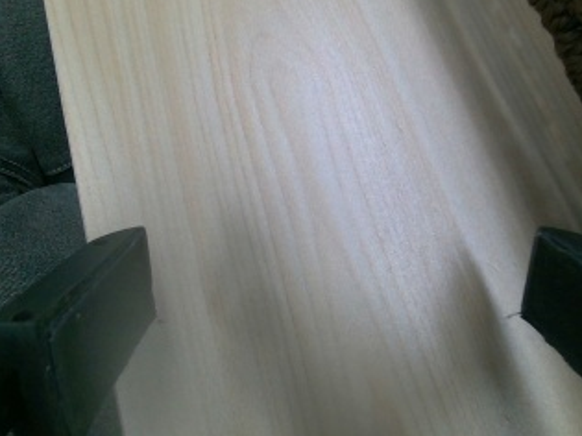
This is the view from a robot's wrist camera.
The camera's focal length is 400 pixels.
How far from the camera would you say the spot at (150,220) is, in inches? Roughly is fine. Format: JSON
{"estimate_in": 5}
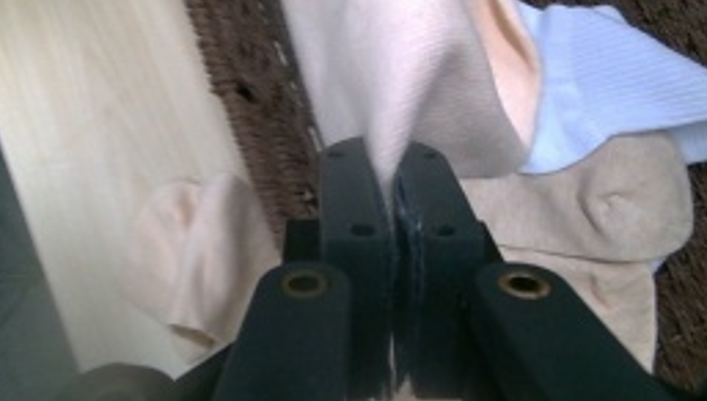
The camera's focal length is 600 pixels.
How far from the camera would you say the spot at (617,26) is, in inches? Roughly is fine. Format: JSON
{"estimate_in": 11}
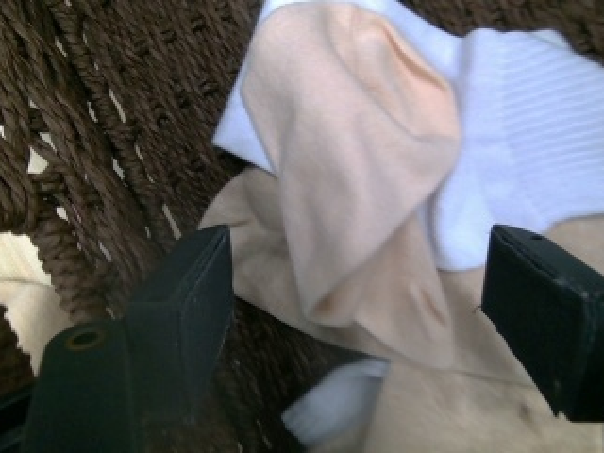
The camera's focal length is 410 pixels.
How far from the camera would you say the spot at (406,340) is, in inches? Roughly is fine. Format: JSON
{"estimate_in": 6}
